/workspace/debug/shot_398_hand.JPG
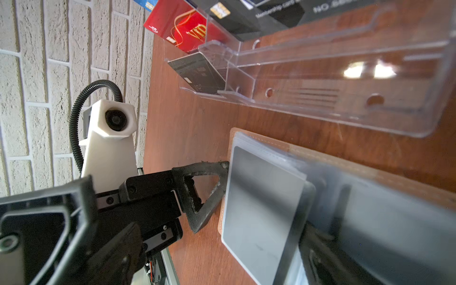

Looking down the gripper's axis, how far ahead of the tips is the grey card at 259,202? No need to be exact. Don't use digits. two centimetres
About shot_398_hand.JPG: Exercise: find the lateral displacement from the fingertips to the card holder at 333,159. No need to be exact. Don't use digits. six centimetres to the right
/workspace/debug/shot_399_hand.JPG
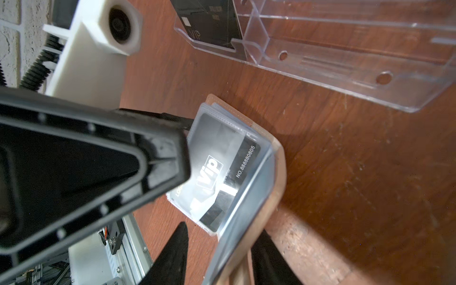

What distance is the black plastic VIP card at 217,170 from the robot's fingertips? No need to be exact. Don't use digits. four centimetres
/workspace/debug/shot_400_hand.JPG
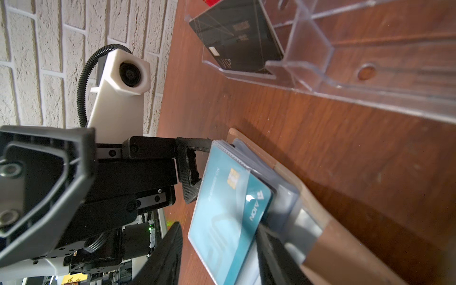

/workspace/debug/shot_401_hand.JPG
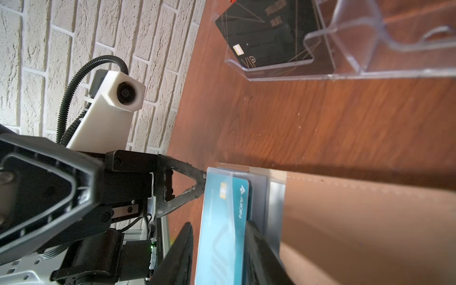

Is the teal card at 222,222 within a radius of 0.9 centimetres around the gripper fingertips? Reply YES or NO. NO
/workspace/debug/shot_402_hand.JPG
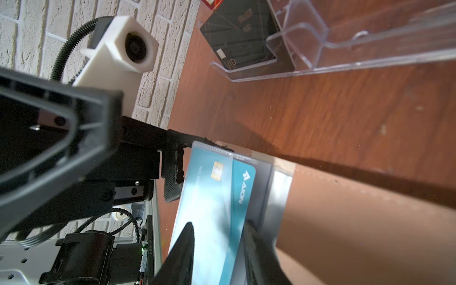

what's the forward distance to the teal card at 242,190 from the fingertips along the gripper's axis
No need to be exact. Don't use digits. one centimetre
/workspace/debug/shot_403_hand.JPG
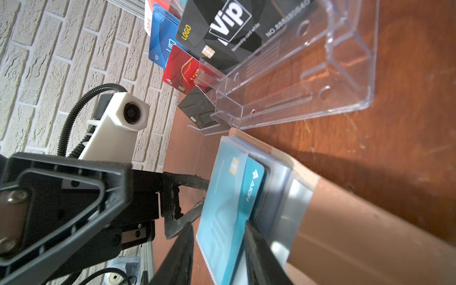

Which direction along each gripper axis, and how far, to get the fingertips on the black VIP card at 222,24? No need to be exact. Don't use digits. zero centimetres to the right, ten centimetres up, six centimetres forward
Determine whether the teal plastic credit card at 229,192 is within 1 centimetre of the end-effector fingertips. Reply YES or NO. NO
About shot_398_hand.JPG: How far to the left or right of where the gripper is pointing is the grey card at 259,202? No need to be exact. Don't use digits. three centimetres to the right
